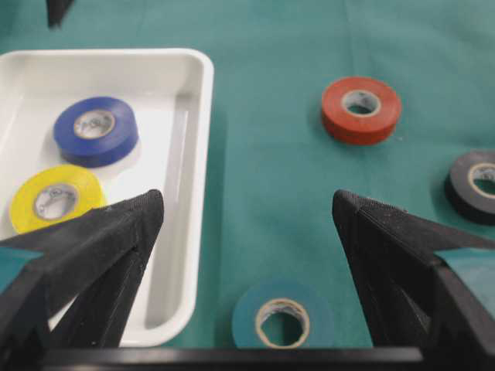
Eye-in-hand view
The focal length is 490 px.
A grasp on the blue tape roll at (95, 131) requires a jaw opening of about 73 mm.
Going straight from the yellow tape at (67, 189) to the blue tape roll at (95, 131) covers 74 mm.
